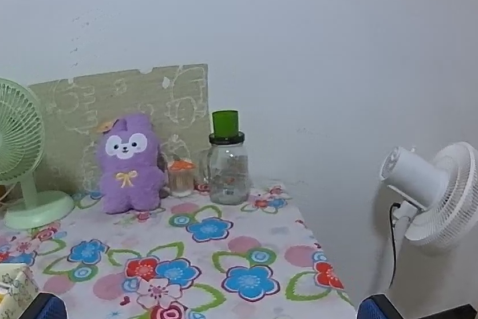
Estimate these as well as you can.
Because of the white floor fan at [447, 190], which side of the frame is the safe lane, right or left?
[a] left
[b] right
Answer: [a]
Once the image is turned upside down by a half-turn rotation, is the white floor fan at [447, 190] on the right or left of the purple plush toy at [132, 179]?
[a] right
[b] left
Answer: [b]
